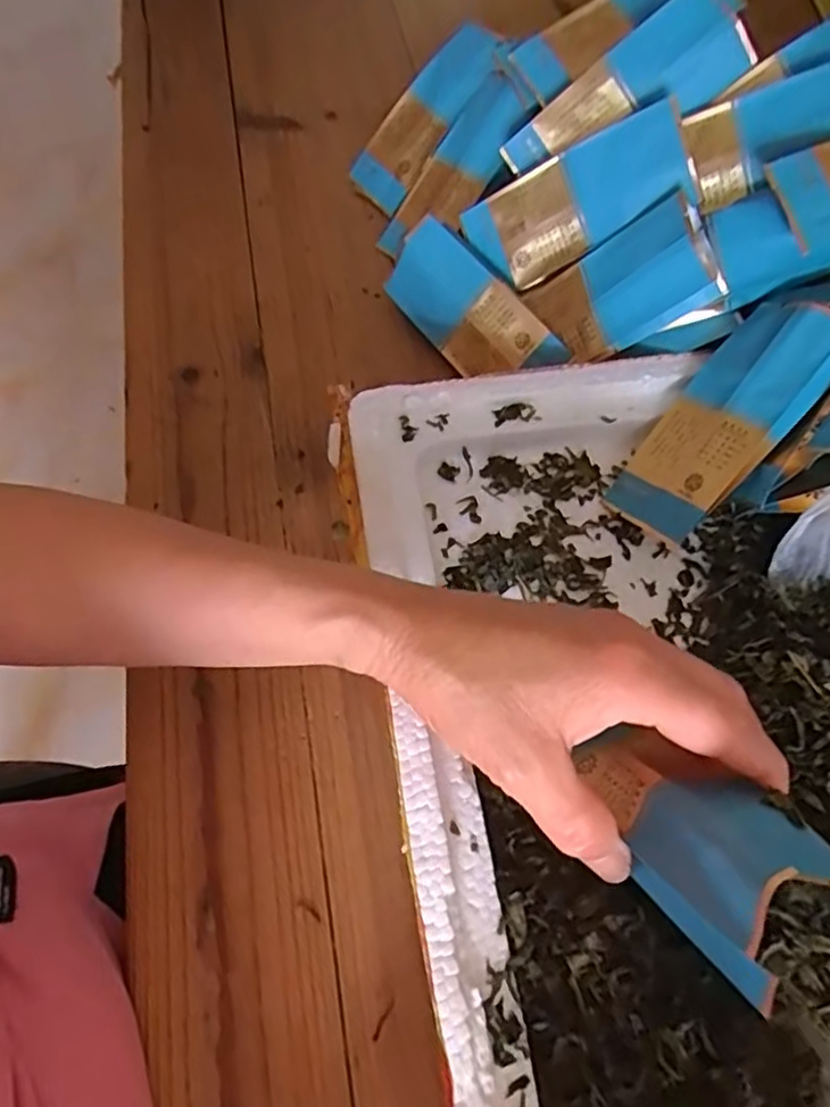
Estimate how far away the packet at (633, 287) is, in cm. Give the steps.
Opposite edges: (559, 340), (708, 238)
Real span ≈ 9.8 cm
Apparent span = sqrt((708 - 559)^2 + (340 - 238)^2) = 181 px
Focal length ≈ 700 px
Depth = focal length * real span / apparent span = 700 * 9.8 / 181 = 37.9 cm
